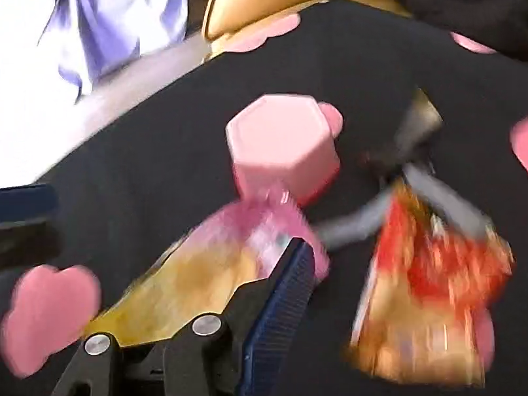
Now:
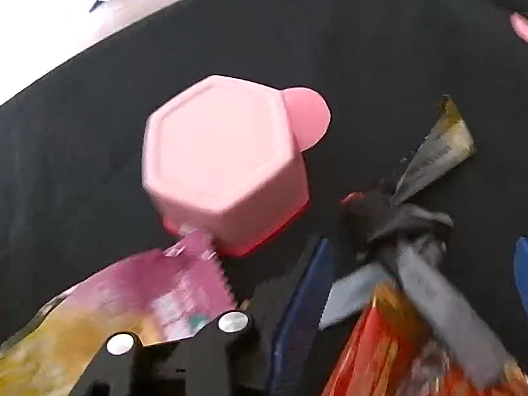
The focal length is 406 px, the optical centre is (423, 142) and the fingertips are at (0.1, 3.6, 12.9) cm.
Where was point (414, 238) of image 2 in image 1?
[415, 161]
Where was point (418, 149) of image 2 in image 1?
[404, 124]
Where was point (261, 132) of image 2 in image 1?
[306, 120]
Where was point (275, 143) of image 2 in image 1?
[317, 124]
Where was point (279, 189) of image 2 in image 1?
[323, 155]
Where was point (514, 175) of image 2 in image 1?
[472, 132]
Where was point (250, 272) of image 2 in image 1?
[310, 215]
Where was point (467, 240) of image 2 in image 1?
[448, 174]
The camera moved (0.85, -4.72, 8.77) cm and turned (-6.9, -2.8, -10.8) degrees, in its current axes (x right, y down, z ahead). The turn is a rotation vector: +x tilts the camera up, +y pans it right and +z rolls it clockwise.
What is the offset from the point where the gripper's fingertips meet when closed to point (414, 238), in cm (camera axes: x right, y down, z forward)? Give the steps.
In image 1: (415, 161)
Lens distortion: small
With the camera's turn undone = (415, 161) rotated by (6.9, 2.8, 10.8) degrees = (436, 112)
Shift in y = 112 − 238 = -126 px
Pixels from centre = 112 − 142 = -30 px
Depth = (focal length × move down − pixels from centre × move ahead) / shift = (406 × (-4.72) − (-30) × 8.77) / (-126) = (-1916.32 − (-263.1)) / (-126) = -1653.22 / (-126) = 13.1 cm
Right of the camera = (x − centre x) × depth / focal length = (414 − 423) × 13.1 / 406 = -0.3 cm
Down from the camera = (y − centre y) × depth / focal length = (238 − 142) × 13.1 / 406 = 3.1 cm
Offset = (right, down, depth) − fingertips = (-0.3, 3.1, 13.1) − (0.1, 3.6, 12.9) = (-0.4, -0.5, 0.2) cm
Would closing now pinch that exact spot? yes
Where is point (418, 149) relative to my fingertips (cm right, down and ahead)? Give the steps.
In image 1: (404, 124)
Lens distortion: small
With the camera's turn undone = (404, 124) rotated by (6.9, 2.8, 10.8) degrees = (432, 73)
Shift in y = 73 − 149 = -76 px
Pixels from centre = 73 − 142 = -69 px
Depth = (focal length × move down − pixels from centre × move ahead) / shift = (406 × (-4.72) − (-69) × 8.77) / (-76) = (-1916.32 − (-605.13)) / (-76) = -1311.19 / (-76) = 17.3 cm
Right of the camera = (x − centre x) × depth / focal length = (418 − 423) × 17.3 / 406 = -0.2 cm
Down from the camera = (y − centre y) × depth / focal length = (149 − 142) × 17.3 / 406 = 0.3 cm
Offset = (right, down, depth) − fingertips = (-0.2, 0.3, 17.3) − (0.1, 3.6, 12.9) = (-0.3, -3.3, 4.4) cm
Would closing now pinch that exact spot? no
